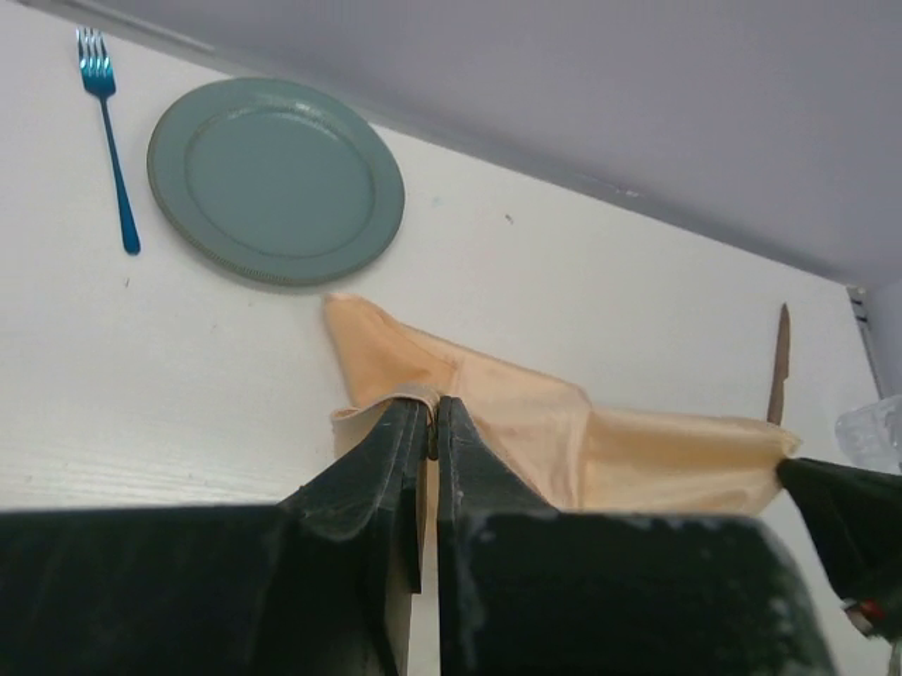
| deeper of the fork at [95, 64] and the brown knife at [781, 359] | brown knife |
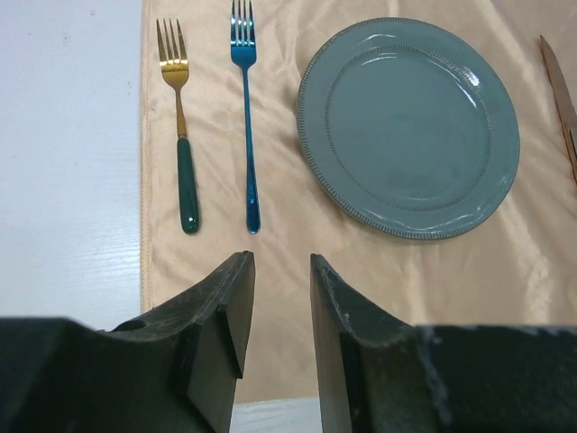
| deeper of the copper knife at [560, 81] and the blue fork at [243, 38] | copper knife |
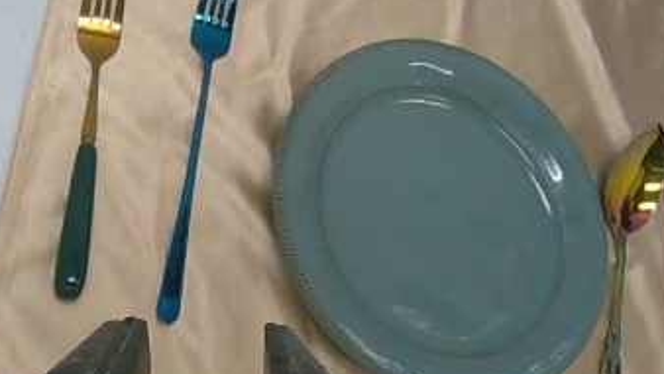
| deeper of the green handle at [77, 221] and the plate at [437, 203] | plate |
